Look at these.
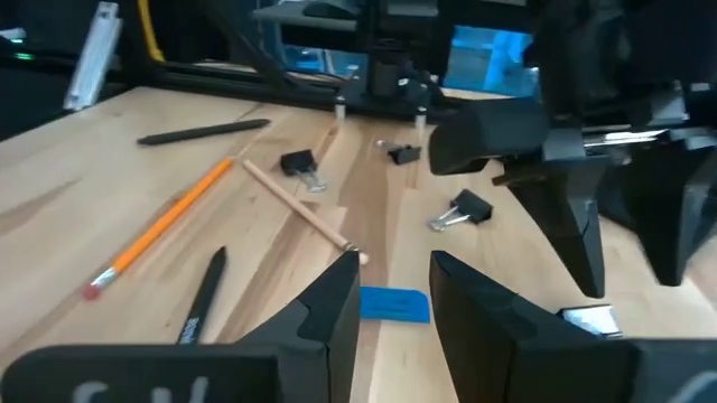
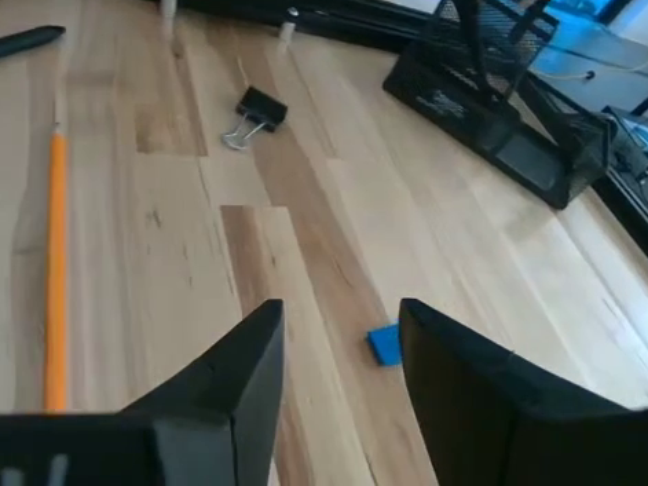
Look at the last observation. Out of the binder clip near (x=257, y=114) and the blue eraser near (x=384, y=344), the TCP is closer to the blue eraser.
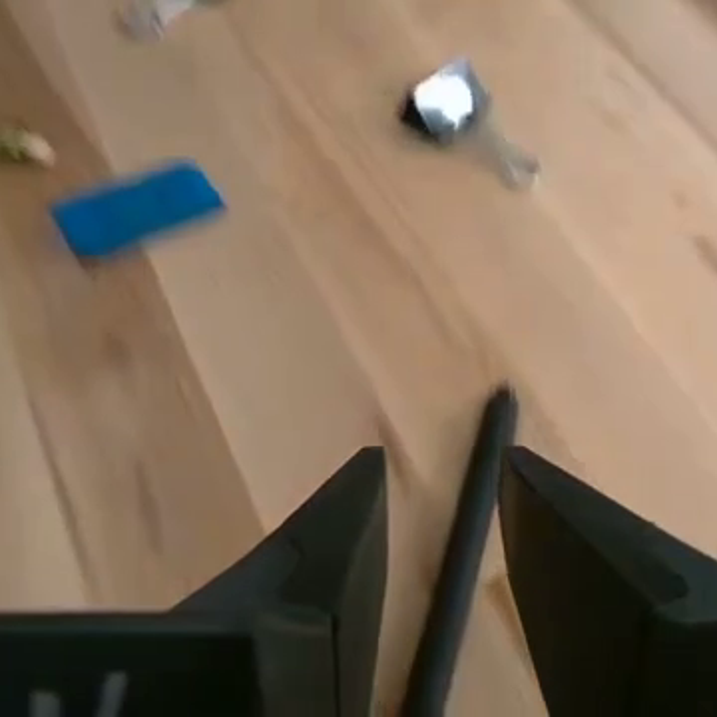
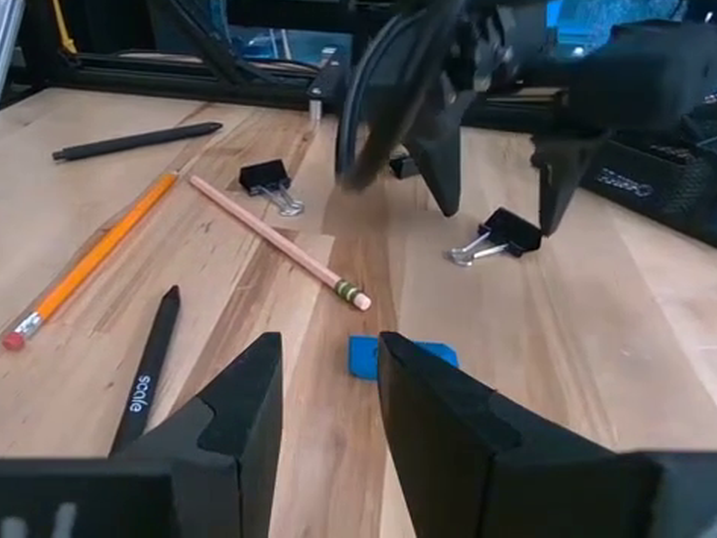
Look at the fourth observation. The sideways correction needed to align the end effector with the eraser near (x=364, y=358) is 0.022 meters to the right.
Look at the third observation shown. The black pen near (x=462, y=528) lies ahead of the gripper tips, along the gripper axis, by 0.048 meters.
